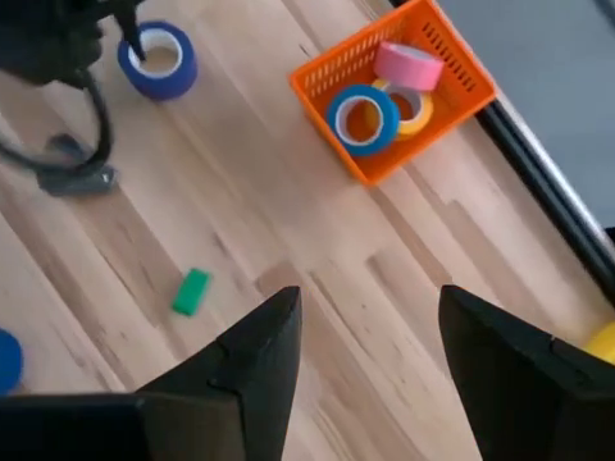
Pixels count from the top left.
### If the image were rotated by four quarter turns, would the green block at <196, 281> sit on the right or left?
Left.

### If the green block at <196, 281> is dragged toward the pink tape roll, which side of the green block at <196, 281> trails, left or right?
Left.

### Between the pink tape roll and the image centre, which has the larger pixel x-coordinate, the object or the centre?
The object.

